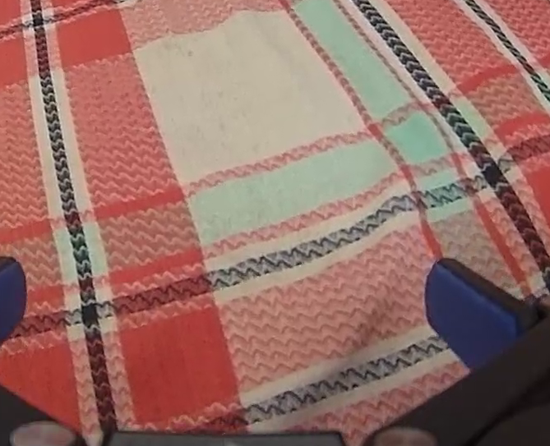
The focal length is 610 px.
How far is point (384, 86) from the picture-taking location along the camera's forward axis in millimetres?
228

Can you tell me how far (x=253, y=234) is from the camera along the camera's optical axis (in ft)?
0.659

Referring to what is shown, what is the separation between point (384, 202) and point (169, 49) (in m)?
0.112

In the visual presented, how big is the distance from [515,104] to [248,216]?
0.359 feet

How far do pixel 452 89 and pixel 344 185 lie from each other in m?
0.061

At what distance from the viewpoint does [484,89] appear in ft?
0.731

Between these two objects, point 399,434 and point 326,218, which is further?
point 326,218

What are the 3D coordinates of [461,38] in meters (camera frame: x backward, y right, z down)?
(-0.236, 0.078, -0.074)

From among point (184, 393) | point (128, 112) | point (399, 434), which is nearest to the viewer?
point (399, 434)

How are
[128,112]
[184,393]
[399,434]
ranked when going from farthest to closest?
[128,112]
[184,393]
[399,434]

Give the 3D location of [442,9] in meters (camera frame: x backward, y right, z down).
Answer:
(-0.246, 0.074, -0.090)

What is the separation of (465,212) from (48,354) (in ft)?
0.467

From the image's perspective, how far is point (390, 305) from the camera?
0.185 m

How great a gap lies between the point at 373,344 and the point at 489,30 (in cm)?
14.4

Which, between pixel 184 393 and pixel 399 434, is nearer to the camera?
pixel 399 434

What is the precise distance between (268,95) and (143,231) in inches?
2.80

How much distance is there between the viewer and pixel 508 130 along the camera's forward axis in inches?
8.40

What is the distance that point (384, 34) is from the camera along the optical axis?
0.795 feet

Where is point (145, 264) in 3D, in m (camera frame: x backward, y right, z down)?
(-0.197, -0.042, 0.014)

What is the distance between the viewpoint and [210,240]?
0.201 metres

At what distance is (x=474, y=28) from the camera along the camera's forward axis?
0.788 ft

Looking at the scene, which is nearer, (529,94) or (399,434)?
(399,434)

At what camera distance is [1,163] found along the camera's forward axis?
22.1 centimetres
